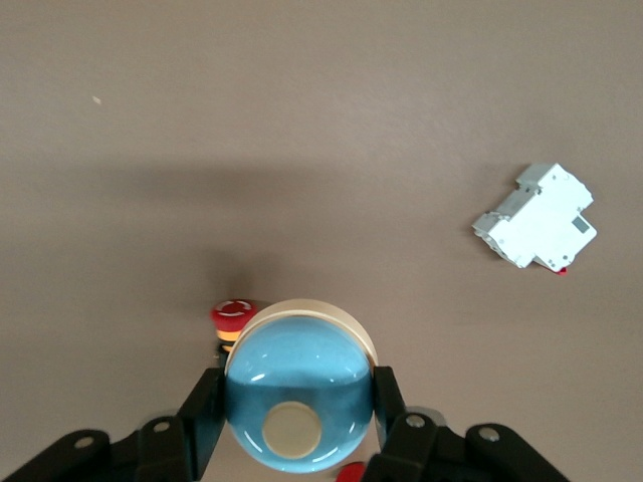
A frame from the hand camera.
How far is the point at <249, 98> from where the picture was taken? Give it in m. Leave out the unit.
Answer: 0.31
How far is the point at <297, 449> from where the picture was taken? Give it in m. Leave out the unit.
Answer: 0.13
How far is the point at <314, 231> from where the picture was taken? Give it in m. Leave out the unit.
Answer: 0.34
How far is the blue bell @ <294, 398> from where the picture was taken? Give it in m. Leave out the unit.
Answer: 0.13
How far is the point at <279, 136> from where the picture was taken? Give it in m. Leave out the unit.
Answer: 0.32
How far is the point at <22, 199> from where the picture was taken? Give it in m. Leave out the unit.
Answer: 0.33
